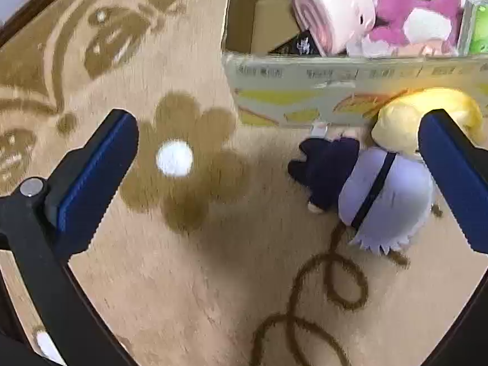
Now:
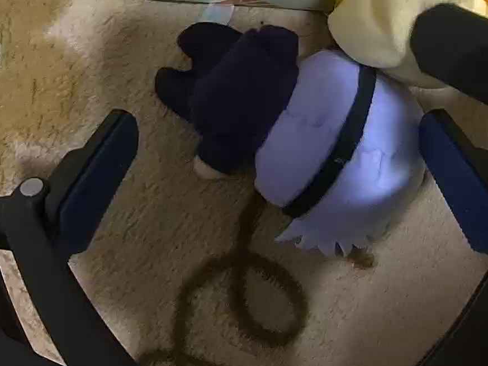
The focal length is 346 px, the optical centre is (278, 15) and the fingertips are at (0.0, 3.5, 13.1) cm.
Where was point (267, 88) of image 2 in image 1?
[342, 166]
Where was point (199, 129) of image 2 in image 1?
[311, 189]
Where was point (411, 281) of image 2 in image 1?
[432, 275]
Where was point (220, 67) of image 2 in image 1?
[320, 158]
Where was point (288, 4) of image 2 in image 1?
[354, 123]
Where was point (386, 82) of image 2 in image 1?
[401, 157]
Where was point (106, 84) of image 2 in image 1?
[261, 170]
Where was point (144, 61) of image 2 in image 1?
[280, 157]
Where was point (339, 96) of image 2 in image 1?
[374, 167]
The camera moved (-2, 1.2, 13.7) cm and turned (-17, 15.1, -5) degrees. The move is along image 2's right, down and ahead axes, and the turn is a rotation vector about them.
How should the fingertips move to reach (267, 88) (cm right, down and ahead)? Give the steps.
Match in image 1: (342, 166)
Lens distortion: too large to triangulate
Estimated depth: about 11.2 cm
Right of the camera = (x - centre x) * depth / focal length = (267 - 278) * 11.2 / 346 = -0.4 cm
Down from the camera = (y - centre y) * depth / focal length = (88 - 15) * 11.2 / 346 = 2.4 cm
Offset = (right, down, depth) - fingertips = (-0.4, 2.4, 11.2) - (0.0, 3.5, 13.1) = (-0.4, -1.1, -1.9) cm
Between the fingers? maybe
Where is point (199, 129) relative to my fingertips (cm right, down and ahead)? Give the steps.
Match in image 1: (311, 189)
Lens distortion: too large to triangulate
Estimated depth: about 11.5 cm
Right of the camera: about -2.8 cm
Down from the camera: about 4.0 cm
Offset = (right, down, depth) - fingertips = (-2.8, 4.0, 11.5) - (0.0, 3.5, 13.1) = (-2.8, 0.5, -1.6) cm
Between the fingers? maybe
